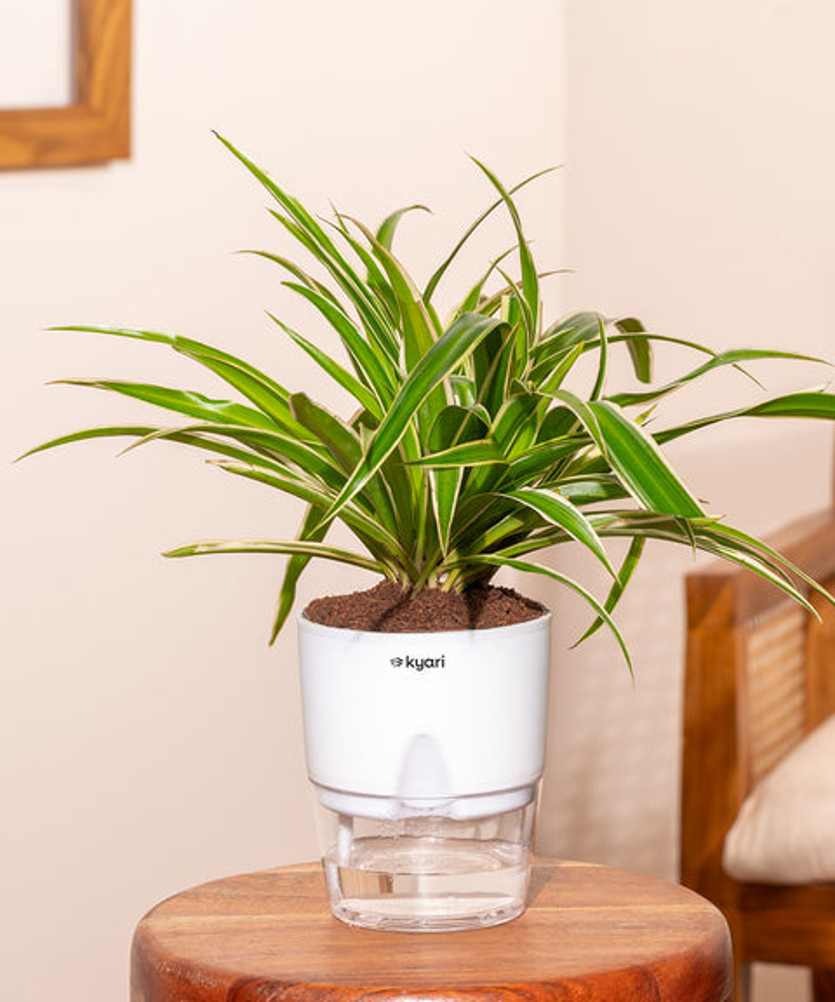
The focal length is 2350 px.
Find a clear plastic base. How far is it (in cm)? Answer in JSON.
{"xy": [428, 870], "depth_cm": 104.2}
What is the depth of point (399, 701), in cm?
103.2
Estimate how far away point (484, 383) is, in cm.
108.5
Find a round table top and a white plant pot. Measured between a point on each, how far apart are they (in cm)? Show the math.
Round table top: at (460, 966), depth ≈ 100.7 cm
White plant pot: at (425, 769), depth ≈ 103.4 cm
Difference across the image ≈ 8.3 cm
Depth difference = 103.4 - 100.7 = 2.7 cm
Total distance = sqrt(difference across the image^2 + depth difference^2) = sqrt(8.3^2 + 2.7^2) = 8.7 cm
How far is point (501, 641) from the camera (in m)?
1.041
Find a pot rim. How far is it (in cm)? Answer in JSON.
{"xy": [421, 632], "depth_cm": 103.7}
